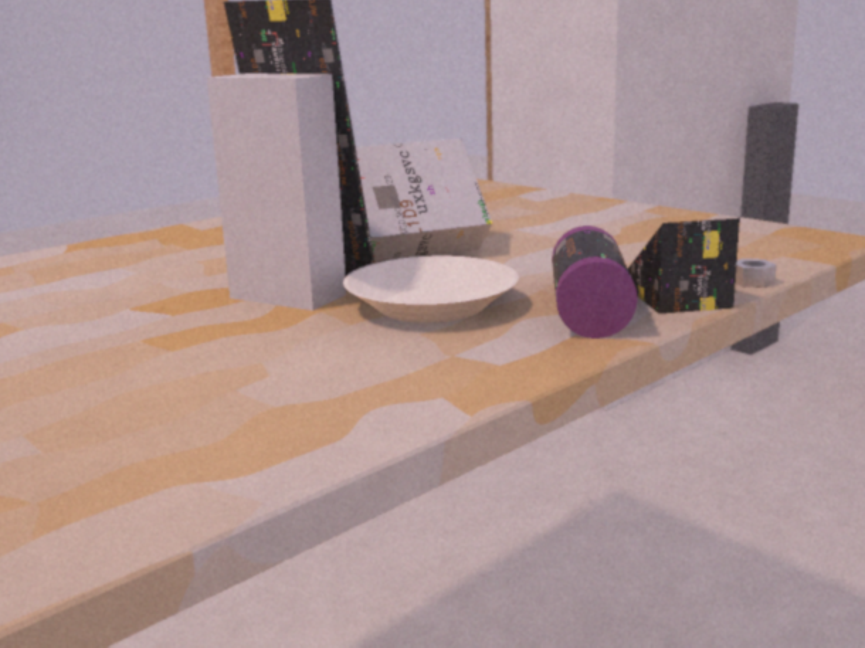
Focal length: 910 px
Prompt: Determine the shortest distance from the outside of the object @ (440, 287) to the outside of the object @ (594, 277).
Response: 1.1 inches.

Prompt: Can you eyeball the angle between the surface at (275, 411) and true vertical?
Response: 90 deg.

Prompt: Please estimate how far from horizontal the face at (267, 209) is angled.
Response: 90 deg.

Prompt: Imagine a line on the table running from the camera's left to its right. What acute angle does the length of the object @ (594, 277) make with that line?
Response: 84 deg.

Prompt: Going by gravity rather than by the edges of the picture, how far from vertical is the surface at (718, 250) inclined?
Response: 0 deg.

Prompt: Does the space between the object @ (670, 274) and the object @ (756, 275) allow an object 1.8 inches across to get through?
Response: No.

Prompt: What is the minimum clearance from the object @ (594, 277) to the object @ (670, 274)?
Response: 0.4 inches.

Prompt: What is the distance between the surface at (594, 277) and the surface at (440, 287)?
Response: 7.0 inches.

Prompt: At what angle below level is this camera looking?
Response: 19 deg.

